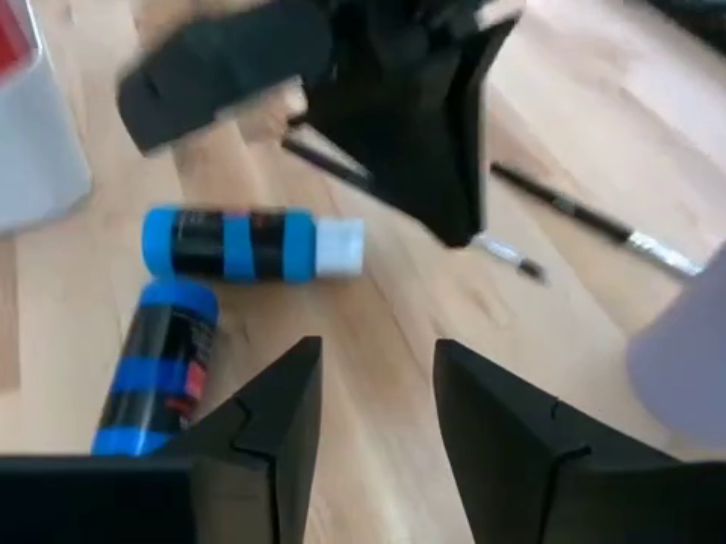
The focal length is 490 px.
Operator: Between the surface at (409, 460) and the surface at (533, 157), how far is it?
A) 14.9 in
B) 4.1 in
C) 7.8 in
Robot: C) 7.8 in
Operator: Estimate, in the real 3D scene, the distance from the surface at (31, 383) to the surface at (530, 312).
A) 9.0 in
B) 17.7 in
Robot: A) 9.0 in
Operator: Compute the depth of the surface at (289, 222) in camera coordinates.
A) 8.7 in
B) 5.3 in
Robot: A) 8.7 in
